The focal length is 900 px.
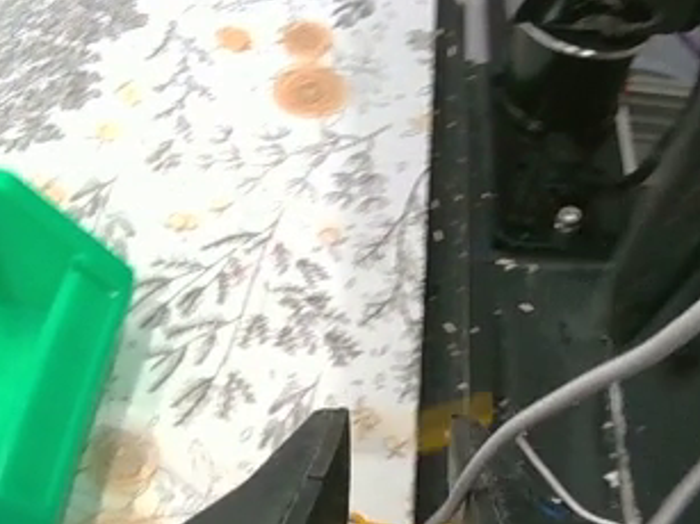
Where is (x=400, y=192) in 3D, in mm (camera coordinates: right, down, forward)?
(25, -33, 441)

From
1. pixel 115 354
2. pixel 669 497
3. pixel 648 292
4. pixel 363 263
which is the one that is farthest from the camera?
pixel 363 263

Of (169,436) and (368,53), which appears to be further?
(368,53)

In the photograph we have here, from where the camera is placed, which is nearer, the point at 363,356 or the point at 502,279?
the point at 363,356

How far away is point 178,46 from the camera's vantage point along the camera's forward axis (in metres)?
0.492

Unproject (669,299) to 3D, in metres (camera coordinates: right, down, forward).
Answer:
(0.031, 0.004, 0.086)

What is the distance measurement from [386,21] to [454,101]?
68mm

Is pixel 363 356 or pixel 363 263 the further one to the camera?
pixel 363 263

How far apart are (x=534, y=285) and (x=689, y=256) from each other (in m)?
0.338

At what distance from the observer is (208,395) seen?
0.367 meters

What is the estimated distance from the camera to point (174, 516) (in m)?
0.336

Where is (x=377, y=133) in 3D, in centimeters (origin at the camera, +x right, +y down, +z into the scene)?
(1.5, -6.5, 46.4)

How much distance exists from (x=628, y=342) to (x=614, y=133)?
0.401 m

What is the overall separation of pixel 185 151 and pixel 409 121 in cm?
11.5

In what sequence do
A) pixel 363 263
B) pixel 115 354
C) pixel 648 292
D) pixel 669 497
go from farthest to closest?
pixel 363 263 → pixel 115 354 → pixel 669 497 → pixel 648 292

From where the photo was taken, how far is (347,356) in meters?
0.383

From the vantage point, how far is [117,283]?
0.358 metres

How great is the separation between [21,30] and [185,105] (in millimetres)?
102

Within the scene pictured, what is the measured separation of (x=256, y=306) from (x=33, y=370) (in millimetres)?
105

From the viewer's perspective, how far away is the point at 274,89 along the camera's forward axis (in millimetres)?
477

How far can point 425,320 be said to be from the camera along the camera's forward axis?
0.403 metres

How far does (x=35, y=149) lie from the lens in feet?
1.448

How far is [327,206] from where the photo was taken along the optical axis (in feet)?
1.418
